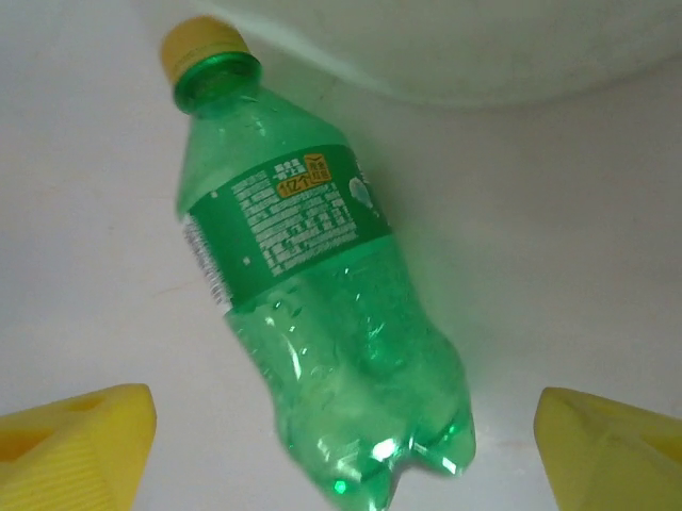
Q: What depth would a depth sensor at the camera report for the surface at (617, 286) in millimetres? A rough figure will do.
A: Approximately 127 millimeters.
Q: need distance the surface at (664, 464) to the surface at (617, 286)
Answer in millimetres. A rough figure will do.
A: Approximately 79 millimeters.
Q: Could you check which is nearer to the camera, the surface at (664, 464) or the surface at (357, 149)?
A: The surface at (664, 464).
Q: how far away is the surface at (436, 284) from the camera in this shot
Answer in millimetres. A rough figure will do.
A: Approximately 150 millimeters.
